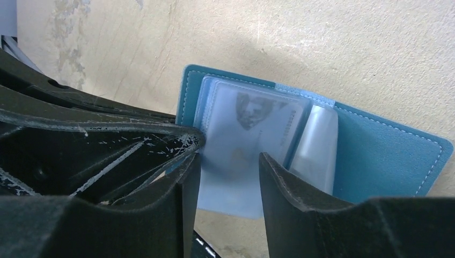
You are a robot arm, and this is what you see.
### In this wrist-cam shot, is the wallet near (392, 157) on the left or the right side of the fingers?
For the wallet near (392, 157), it's right.

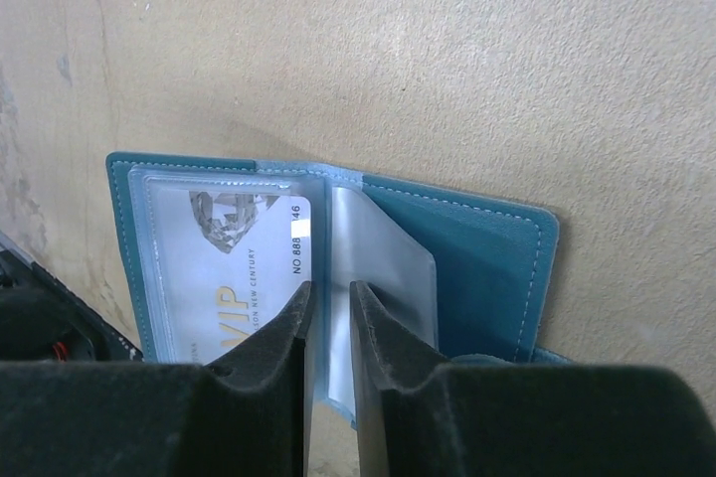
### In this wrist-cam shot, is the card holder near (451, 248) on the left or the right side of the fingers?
For the card holder near (451, 248), it's right.

